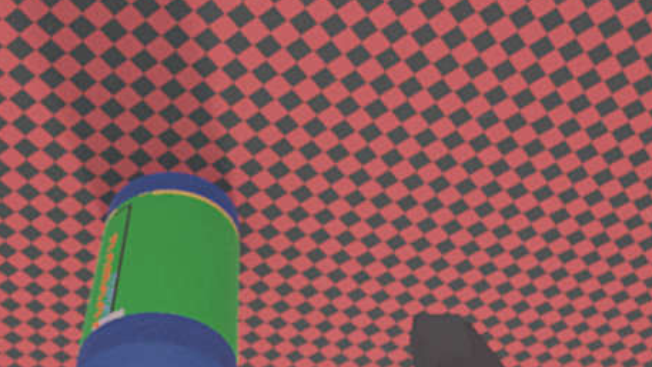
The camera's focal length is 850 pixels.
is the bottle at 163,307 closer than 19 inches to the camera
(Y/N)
Y
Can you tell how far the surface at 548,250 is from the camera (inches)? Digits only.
18
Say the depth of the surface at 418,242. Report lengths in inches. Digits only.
18
